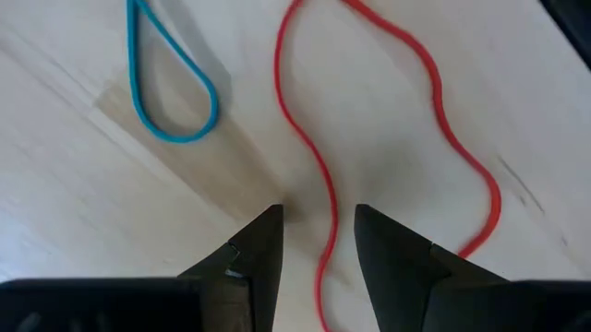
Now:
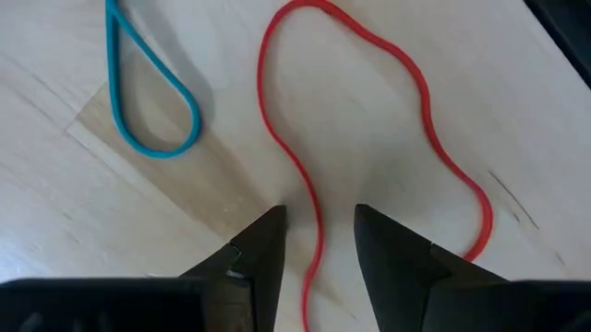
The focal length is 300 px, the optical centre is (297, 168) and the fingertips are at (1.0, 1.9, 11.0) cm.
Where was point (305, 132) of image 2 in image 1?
[320, 119]
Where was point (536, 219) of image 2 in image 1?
[542, 204]
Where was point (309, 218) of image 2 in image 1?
[322, 205]
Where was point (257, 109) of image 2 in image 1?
[273, 96]
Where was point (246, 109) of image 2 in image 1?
[263, 95]
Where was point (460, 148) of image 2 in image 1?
[471, 133]
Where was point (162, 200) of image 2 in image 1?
[181, 183]
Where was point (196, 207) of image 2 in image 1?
[212, 193]
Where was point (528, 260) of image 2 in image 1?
[534, 243]
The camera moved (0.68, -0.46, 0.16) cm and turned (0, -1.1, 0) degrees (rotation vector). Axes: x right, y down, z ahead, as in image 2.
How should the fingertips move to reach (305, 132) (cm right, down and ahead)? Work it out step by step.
Same point in image 1: (320, 119)
Lens distortion: small
With the camera's turn undone = (320, 119) rotated by (0, 1.1, 0) degrees = (326, 119)
Parallax in x = 326 - 305 = 21 px
Pixels from centre = 326 - 297 = 29 px
Depth = (focal length * move right - pixels from centre * move ahead) / parallax = (300 * 0.68 - 29 * 0.16) / 21 = (204 - 4.64) / 21 = 199.36 / 21 = 9.5 cm
Right of the camera = (x - centre x) * depth / focal length = (305 - 297) * 9.5 / 300 = 0.3 cm
Down from the camera = (y - centre y) * depth / focal length = (132 - 168) * 9.5 / 300 = -1.1 cm
Offset = (right, down, depth) - fingertips = (0.3, -1.1, 9.5) - (1.0, 1.9, 11.0) = (-0.7, -3.0, -1.5) cm
Is that point where the fingertips would close? no
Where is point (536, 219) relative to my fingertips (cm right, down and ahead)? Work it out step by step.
Same point in image 1: (542, 204)
Lens distortion: small
With the camera's turn undone = (542, 204) rotated by (0, 1.1, 0) degrees = (552, 205)
Parallax in x = 552 - 536 = 16 px
Pixels from centre = 552 - 297 = 255 px
Depth = (focal length * move right - pixels from centre * move ahead) / parallax = (300 * 0.68 - 255 * 0.16) / 16 = (204 - 40.8) / 16 = 163.2 / 16 = 10.2 cm
Right of the camera = (x - centre x) * depth / focal length = (536 - 297) * 10.2 / 300 = 8.1 cm
Down from the camera = (y - centre y) * depth / focal length = (219 - 168) * 10.2 / 300 = 1.7 cm
Offset = (right, down, depth) - fingertips = (8.1, 1.7, 10.2) - (1.0, 1.9, 11.0) = (7.1, -0.2, -0.8) cm
Is that point where the fingertips would close? no
